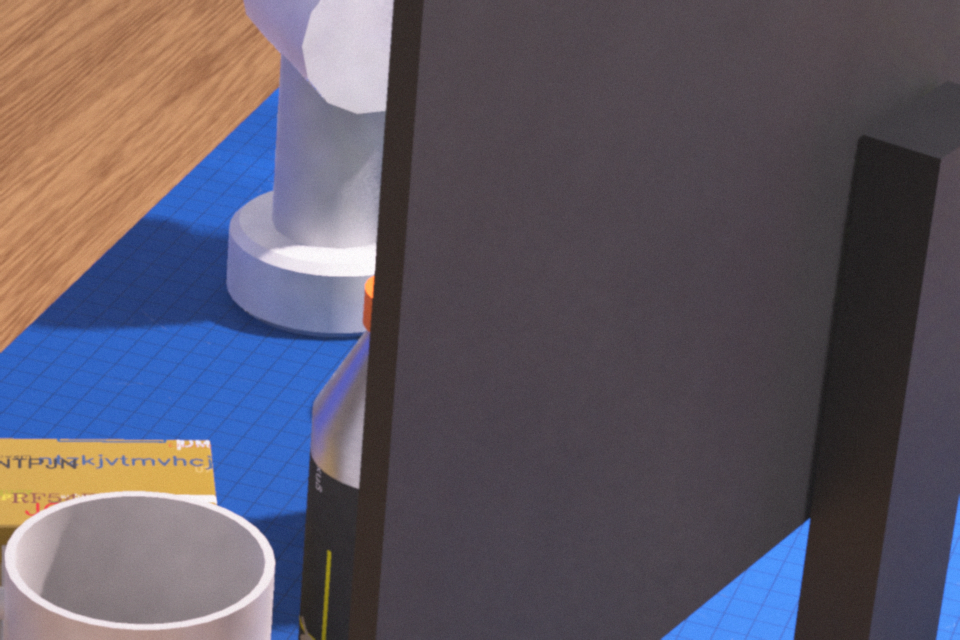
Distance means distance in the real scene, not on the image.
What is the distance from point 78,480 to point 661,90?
1.248 ft

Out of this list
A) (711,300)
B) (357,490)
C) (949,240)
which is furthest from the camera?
(357,490)

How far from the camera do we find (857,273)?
100.4 centimetres

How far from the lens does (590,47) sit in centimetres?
83.0

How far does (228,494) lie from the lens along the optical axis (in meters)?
1.336

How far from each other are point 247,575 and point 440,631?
278 millimetres

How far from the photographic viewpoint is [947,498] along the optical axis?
1.069 m

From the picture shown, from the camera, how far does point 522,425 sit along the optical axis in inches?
33.90

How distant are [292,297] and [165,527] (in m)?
0.323

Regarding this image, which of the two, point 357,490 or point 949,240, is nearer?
point 949,240

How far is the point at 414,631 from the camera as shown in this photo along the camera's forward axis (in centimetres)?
84.5

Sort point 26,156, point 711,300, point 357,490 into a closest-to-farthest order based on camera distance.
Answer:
1. point 711,300
2. point 357,490
3. point 26,156

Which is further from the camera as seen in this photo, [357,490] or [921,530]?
[357,490]

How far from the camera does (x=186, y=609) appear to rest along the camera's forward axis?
1.153 metres

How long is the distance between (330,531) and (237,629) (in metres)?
0.100

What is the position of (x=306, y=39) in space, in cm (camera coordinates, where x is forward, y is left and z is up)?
(139.6, 7.1, 11.4)

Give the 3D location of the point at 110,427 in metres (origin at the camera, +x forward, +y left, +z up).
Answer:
(1.377, 0.149, -0.043)

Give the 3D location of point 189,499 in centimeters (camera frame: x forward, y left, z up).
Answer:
(113.6, 9.6, -6.0)

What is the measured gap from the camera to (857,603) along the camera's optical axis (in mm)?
1045

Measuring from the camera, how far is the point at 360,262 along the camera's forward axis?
145.1 cm

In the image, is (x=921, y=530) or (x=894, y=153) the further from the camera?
(x=921, y=530)

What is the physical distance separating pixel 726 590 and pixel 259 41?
2.171 meters

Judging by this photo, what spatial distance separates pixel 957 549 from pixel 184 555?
0.348m
